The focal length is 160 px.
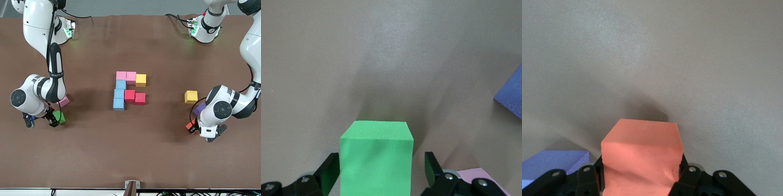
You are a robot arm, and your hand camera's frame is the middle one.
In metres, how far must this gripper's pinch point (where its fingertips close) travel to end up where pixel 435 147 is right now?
0.067

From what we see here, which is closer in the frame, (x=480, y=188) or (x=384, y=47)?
(x=480, y=188)

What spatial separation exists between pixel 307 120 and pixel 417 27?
163 millimetres

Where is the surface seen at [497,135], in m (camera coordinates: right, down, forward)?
(0.127, 0.045, 0.189)

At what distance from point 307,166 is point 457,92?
0.201 m

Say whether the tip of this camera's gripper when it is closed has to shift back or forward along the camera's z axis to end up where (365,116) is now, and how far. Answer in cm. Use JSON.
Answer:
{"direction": "forward", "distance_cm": 2.0}

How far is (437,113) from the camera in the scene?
0.184m

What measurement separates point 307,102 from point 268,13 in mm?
101

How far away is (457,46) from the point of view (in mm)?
174

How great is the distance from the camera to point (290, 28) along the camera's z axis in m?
0.169

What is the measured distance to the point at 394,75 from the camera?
0.177 metres

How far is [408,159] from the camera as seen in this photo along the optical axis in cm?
13.1

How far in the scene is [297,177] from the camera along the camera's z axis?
193mm

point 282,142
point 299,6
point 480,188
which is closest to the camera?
point 480,188

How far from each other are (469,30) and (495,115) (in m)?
0.103

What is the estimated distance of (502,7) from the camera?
169 millimetres

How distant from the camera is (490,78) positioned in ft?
0.588

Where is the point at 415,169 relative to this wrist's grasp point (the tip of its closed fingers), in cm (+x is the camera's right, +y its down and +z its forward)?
(3.9, 2.7, 3.0)

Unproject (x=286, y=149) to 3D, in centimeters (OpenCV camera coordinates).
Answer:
(-12.8, 6.1, 18.8)

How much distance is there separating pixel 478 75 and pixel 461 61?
0.025 m

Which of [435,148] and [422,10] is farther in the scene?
[435,148]

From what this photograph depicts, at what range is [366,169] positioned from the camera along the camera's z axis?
13.2 centimetres

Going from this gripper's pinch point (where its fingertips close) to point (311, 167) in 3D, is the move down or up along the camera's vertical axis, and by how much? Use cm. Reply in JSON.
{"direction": "down", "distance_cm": 2.4}

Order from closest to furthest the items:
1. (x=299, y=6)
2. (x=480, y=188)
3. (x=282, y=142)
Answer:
(x=480, y=188) < (x=299, y=6) < (x=282, y=142)

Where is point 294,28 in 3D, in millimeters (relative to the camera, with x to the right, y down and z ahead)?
(-106, -75, 169)

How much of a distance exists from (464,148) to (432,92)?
8.0cm
